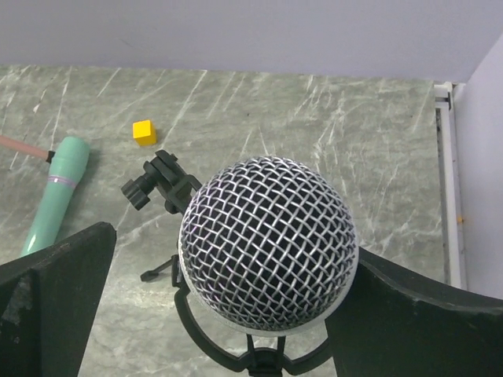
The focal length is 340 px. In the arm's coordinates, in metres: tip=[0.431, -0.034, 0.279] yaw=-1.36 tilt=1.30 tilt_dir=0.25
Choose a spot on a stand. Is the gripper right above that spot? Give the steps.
Stand: pixel (266, 361)
Where the gripper would land: (256, 298)
Gap right in the image ≈ 0.019 m
Gap up in the image ≈ -0.054 m
Image right, in the arm's axes = (cos(yaw), sin(yaw)) = (cos(-1.36), sin(-1.36)) = (0.209, -0.978)
Image up, in the arm's axes = (-sin(yaw), cos(yaw)) = (0.978, 0.209)
Move = gap right × image right + gap up × image up = 0.019 × (0.209, -0.978) + (-0.054) × (0.978, 0.209) = (-0.049, -0.030) m
New position = tip + move = (0.431, -0.034) + (-0.049, -0.030) = (0.382, -0.064) m
Length of the move = √((-0.049)² + (-0.030)²) = 0.057 m
Lined up (within 0.02 m)? 0.057 ≥ 0.02, so no
